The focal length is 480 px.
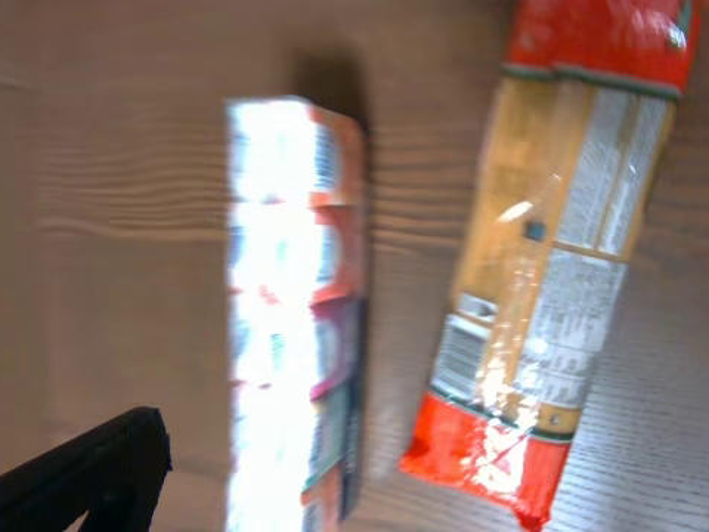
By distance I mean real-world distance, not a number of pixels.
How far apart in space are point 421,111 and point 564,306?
0.143 metres

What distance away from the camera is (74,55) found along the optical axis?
0.424 meters

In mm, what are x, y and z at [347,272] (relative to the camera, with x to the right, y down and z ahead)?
(-3, 4, 287)

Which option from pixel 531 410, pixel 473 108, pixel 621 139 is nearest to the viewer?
pixel 621 139

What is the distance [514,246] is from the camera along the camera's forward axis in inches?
9.60

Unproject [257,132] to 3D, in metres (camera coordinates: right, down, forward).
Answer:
(-0.050, -0.070, 0.258)

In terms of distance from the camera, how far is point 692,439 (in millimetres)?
77

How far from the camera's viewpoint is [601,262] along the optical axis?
0.743ft

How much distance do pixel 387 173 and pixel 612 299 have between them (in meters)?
0.151

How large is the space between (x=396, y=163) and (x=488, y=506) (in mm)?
225

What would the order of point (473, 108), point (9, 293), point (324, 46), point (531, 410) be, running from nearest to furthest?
1. point (531, 410)
2. point (473, 108)
3. point (324, 46)
4. point (9, 293)

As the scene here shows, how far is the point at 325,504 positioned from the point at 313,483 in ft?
0.077

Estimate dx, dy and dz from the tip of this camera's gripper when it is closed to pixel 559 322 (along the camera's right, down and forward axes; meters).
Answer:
(0.097, -0.005, 0.141)

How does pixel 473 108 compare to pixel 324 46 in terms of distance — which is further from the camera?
pixel 324 46

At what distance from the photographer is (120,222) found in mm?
421

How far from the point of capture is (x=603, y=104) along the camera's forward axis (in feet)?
0.705

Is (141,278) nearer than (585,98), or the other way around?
(585,98)

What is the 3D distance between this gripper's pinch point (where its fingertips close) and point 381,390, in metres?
0.234

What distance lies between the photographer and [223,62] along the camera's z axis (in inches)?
13.95

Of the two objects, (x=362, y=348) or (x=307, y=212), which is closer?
(x=307, y=212)

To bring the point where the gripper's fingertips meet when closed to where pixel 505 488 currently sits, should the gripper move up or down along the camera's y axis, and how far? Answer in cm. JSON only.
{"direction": "down", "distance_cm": 9.0}

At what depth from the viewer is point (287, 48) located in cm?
32.8

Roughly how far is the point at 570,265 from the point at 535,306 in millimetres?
28

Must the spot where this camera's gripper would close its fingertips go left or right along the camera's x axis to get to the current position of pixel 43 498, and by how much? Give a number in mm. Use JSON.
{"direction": "left", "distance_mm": 50}

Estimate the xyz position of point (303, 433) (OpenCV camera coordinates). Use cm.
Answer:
(-2.8, 9.4, 27.3)

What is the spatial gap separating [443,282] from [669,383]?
0.136 metres

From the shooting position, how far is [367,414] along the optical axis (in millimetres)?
330
